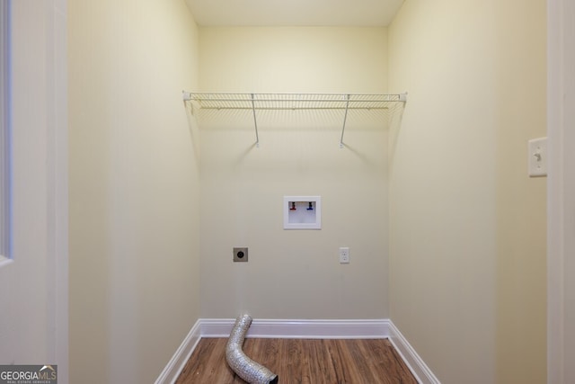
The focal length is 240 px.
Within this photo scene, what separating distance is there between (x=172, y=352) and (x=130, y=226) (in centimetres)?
90

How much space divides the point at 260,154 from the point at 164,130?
71cm

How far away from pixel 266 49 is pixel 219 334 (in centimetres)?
227

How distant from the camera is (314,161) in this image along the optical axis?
6.24ft

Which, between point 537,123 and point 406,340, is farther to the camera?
point 406,340

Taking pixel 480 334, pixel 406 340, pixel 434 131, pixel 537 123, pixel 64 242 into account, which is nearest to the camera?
pixel 64 242

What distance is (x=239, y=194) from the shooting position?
1907 mm

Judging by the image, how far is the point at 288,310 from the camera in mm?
1904

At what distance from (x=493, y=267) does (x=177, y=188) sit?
166 cm

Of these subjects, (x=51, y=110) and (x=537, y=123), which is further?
(x=537, y=123)

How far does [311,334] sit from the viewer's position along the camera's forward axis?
6.17 feet

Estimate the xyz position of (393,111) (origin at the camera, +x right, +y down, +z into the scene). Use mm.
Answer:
(804, -616, 1819)

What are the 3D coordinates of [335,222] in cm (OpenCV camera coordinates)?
(38, 24, 191)

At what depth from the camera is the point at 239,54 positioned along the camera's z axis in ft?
6.16

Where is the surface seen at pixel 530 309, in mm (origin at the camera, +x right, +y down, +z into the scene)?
(811, 393, 798)

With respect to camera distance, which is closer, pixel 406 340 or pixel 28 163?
pixel 28 163

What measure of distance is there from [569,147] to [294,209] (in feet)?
4.95

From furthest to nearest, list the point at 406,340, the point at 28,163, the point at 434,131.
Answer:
the point at 406,340 → the point at 434,131 → the point at 28,163

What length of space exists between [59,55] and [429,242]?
1.68 metres

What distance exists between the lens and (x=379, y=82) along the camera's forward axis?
1.90m

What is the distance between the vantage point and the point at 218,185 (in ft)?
6.26

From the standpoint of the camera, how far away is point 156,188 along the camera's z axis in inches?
50.7

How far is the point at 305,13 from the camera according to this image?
1741 millimetres
